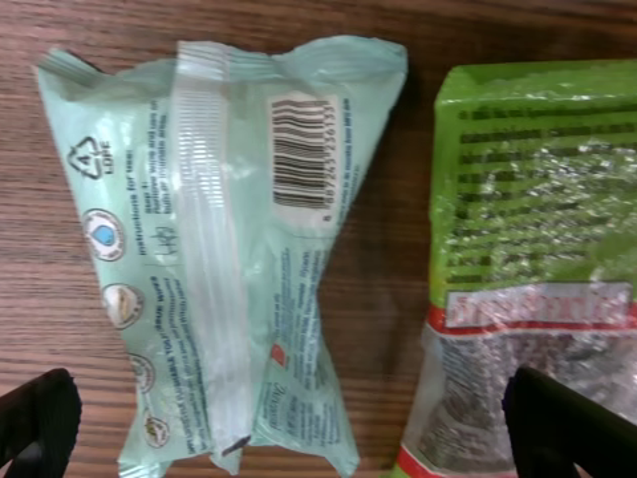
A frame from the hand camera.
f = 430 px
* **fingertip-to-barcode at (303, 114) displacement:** Right 3 mm, up 57 mm, forward 17 mm.
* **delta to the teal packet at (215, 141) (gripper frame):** Left 15 mm, up 52 mm, forward 14 mm.
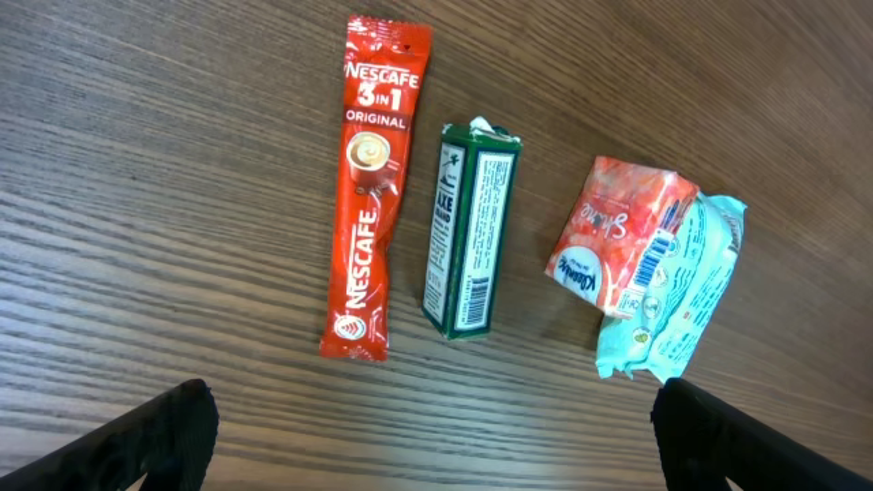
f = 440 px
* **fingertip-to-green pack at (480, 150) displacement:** Right 18 mm, up 28 mm, forward 109 mm.
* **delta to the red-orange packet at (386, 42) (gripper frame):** Left 20 mm, up 68 mm, forward 125 mm.
